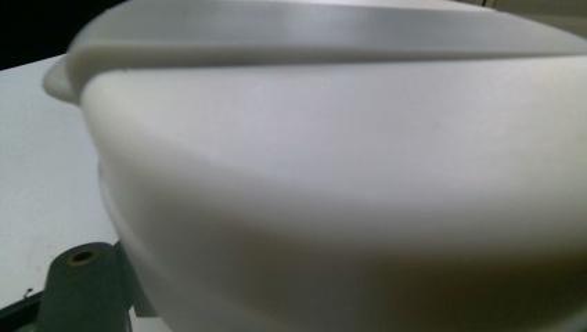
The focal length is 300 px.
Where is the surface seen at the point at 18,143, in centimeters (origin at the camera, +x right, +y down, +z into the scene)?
(-22.9, -1.9, 25.0)

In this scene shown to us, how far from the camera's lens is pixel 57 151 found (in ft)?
0.787

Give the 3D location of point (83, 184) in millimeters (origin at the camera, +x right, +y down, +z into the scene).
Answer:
(-146, 13, 208)

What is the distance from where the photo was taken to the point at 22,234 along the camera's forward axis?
0.571 ft

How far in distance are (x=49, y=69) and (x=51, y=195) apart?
11.04 inches

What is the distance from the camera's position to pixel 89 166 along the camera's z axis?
22.4cm

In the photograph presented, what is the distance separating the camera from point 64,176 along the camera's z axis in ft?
0.706

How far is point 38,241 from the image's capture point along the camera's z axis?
0.558 feet

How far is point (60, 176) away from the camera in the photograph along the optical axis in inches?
8.47

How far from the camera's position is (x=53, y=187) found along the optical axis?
206 millimetres

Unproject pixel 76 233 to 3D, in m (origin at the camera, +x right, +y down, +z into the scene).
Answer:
(-0.126, 0.040, 0.175)

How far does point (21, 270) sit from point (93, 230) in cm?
3.5

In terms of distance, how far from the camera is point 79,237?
6.78 inches

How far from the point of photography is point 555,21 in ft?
3.254
